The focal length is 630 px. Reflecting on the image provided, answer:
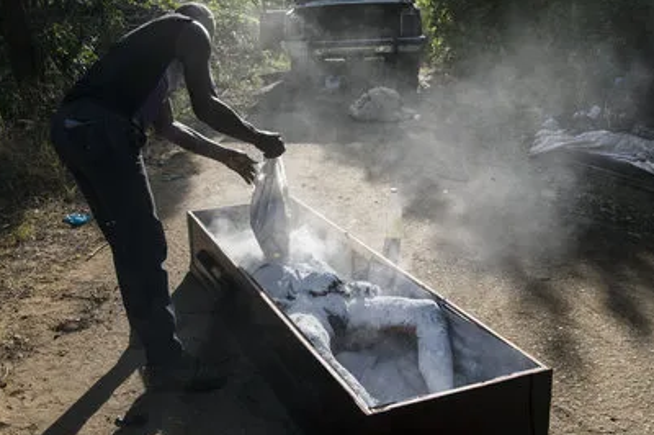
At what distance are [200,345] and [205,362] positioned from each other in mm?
192

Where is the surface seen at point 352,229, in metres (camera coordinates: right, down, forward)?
(0.20, 0.10, 5.17)

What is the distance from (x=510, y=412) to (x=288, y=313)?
1.01m

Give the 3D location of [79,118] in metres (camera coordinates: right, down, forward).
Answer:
(-1.13, -0.45, 2.78)

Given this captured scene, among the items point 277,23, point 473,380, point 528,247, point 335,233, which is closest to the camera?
point 473,380

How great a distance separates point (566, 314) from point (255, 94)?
9.26 m

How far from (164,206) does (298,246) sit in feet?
8.10

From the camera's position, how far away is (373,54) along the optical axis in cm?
1079

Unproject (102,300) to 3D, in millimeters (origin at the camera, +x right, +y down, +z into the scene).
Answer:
(-1449, 532, 3996)

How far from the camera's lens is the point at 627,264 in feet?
14.8

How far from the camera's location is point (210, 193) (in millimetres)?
6126

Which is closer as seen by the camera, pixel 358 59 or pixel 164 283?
pixel 164 283

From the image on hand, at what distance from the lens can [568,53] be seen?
8841 millimetres

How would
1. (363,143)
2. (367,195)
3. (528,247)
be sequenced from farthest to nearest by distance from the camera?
(363,143) → (367,195) → (528,247)

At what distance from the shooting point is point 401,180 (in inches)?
252

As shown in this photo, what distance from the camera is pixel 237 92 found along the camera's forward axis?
1244 cm

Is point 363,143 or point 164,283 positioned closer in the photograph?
point 164,283

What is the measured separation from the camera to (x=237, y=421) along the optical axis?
2.89 m

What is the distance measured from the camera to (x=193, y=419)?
114 inches

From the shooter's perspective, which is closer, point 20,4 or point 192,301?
point 192,301

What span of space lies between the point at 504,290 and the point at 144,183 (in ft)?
7.94

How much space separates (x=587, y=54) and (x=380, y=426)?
753cm

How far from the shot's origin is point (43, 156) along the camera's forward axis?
19.6ft
